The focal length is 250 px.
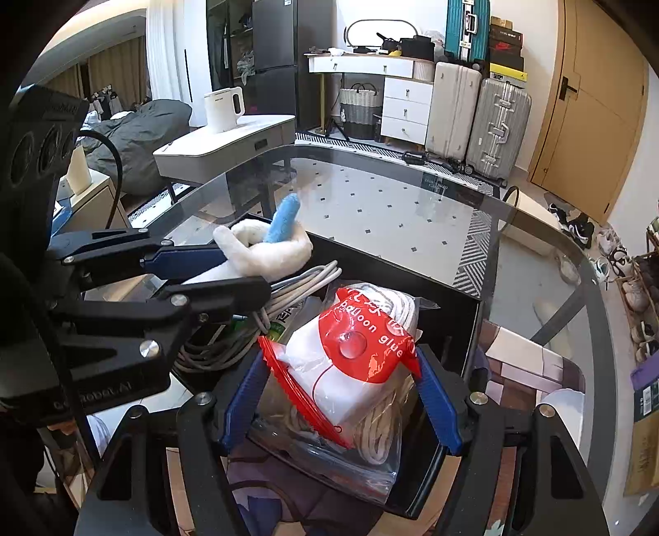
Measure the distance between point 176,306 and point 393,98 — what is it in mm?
1908

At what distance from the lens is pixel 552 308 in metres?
0.236

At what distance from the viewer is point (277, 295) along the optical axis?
13.9 cm

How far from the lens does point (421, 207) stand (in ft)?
1.179

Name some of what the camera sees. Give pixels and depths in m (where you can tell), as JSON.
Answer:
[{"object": "glass table", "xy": [391, 197]}, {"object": "black tray", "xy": [470, 325], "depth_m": 0.126}, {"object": "balloon glue bag", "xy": [350, 351], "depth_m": 0.102}]

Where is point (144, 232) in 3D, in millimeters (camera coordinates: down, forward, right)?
(-33, 120, -123)

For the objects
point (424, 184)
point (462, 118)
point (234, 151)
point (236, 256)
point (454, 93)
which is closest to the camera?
point (236, 256)

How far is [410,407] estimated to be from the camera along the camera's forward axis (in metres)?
0.142

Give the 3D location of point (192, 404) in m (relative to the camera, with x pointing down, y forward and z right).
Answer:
(0.039, 0.067, -0.050)

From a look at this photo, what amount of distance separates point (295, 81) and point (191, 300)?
2217 mm

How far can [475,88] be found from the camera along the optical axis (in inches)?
41.07

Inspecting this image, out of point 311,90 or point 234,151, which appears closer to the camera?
point 234,151

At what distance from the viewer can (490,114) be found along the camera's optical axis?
1.105 m

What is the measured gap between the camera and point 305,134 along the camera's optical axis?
6.155 feet

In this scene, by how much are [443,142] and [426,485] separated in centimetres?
186.0

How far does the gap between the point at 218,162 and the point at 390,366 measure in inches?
40.95

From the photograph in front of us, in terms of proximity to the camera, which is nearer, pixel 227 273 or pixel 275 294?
pixel 227 273

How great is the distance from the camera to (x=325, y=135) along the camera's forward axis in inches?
74.34
